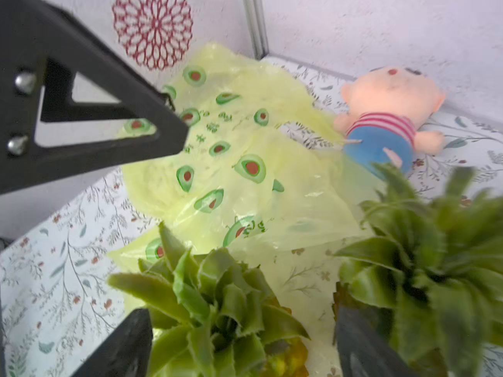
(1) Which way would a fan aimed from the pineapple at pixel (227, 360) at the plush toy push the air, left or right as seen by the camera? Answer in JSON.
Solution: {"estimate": "right"}
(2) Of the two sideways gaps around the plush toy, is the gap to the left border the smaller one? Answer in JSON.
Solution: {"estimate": "no"}
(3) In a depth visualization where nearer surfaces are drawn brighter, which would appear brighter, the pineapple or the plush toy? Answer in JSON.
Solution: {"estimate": "the pineapple"}
